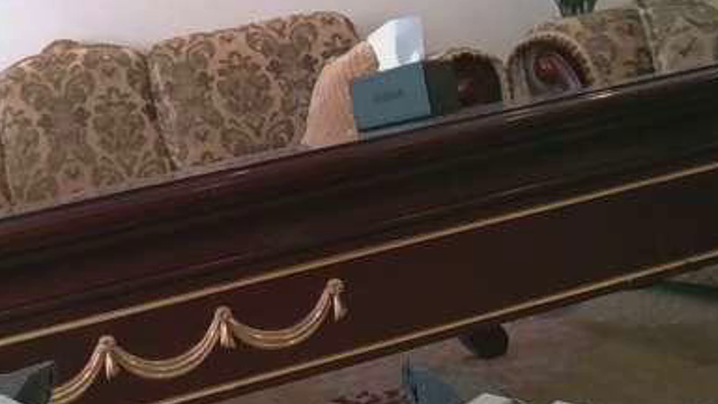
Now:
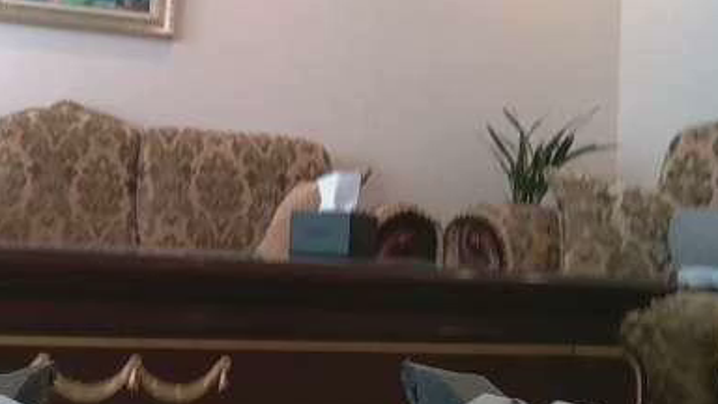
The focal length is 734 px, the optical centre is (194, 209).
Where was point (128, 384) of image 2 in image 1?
[220, 342]
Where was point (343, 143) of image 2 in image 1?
[361, 6]
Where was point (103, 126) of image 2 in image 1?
[103, 56]
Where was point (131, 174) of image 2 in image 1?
[147, 99]
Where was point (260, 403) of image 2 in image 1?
[390, 321]
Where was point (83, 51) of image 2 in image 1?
out of view
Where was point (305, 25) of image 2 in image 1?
out of view
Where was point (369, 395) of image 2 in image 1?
[522, 276]
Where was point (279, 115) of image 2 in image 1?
out of view
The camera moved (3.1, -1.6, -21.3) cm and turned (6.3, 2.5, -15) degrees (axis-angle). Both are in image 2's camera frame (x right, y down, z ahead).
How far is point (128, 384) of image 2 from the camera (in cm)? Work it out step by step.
In image 1: (220, 342)
Lens distortion: small
Without the rotation = (220, 342) rotated by (-6.3, -2.5, 15) degrees = (142, 425)
Parallax in y = 425 - 384 = 41 px
Pixels from centre = 425 - 209 = 216 px
Depth = (focal length × move down - pixels from centre × move ahead) / parallax = (734 × (-1.6) - 216 × (-21.3)) / 41 = (-1174.4 - (-4600.8)) / 41 = 3426.4 / 41 = 83.6 cm
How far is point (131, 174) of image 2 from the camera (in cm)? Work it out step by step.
In image 1: (147, 99)
Lens distortion: small
Without the rotation = (147, 99) rotated by (-6.3, -2.5, 15) degrees = (135, 167)
Parallax in y = 167 - 174 = -7 px, too small to triangulate
Depth by eye ≈ 268.1 cm
